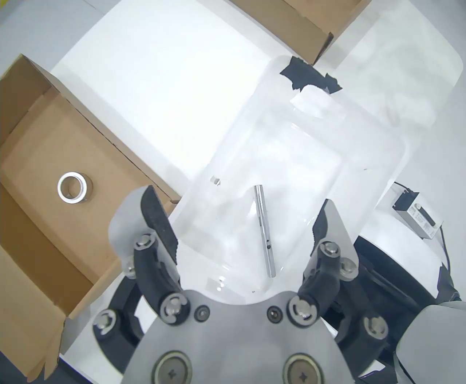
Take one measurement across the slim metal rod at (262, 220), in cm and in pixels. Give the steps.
True size ≈ 15.8 cm
Endpoints: (257, 185), (272, 277)
Size in the image = √((272 - 257)² + (277 - 185)²) = 93 px
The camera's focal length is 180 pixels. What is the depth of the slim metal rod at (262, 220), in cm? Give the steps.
Distance = focal length · true size / size in the image = 180 · 15.8 / 93 = 30.6 cm
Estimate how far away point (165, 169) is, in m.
0.292
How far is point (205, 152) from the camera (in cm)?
29.2
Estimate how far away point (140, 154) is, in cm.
29.2
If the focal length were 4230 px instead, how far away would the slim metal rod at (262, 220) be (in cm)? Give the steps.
Distance = focal length · true size / size in the image = 4230 · 15.8 / 93 = 718.6 cm
